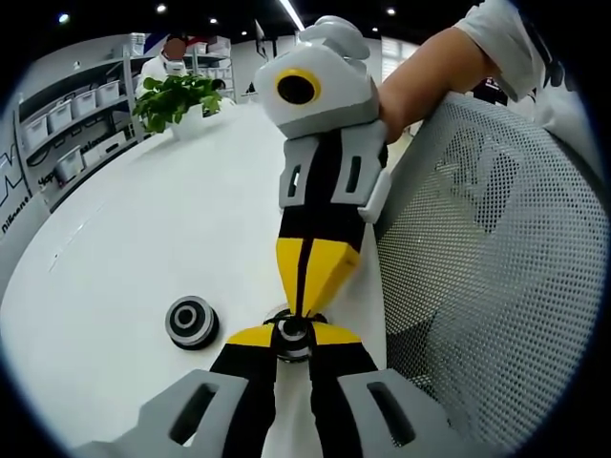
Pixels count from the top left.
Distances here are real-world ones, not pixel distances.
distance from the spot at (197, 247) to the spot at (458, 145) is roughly 30 centimeters
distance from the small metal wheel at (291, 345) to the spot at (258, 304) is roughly 5 centimeters
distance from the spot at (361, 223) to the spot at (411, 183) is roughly 15 centimeters
